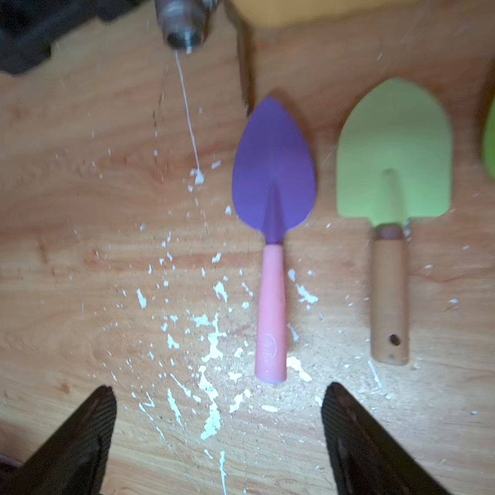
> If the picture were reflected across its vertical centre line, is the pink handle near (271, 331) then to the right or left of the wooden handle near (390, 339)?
right
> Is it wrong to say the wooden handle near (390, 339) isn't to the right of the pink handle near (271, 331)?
yes
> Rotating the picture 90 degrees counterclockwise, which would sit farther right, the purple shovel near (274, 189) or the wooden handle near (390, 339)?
the wooden handle
